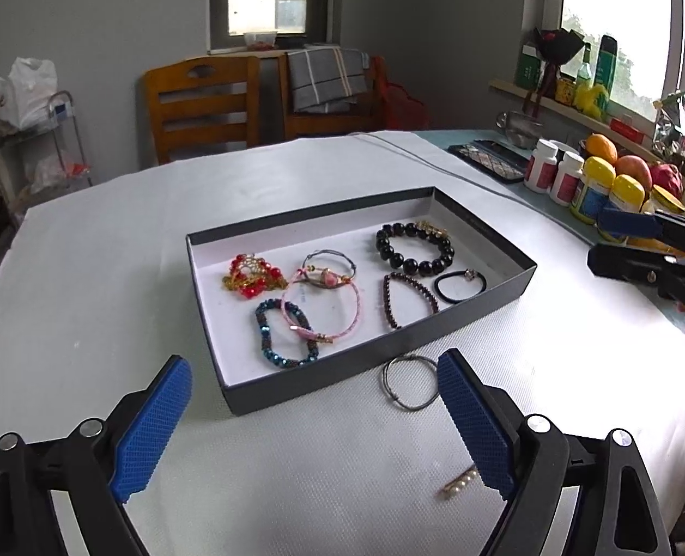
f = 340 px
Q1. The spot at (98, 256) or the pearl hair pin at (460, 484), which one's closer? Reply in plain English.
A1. the pearl hair pin

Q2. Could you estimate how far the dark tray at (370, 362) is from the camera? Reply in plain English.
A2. The depth is 234 millimeters.

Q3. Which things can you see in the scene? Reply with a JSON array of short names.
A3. ["shallow box", "bracelets", "pearl hair pin", "table", "wooden chairs", "checked cloth", "bottles", "fruit", "metal bowl", "white plastic bag", "window"]

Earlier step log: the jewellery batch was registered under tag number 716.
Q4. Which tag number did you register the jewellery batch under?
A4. Tag number 716

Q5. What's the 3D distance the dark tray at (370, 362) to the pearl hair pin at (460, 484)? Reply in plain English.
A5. ~109 millimeters

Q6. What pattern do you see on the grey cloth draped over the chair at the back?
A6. It has a checked pattern of thin, light lines.

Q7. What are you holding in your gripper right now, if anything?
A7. Nothing

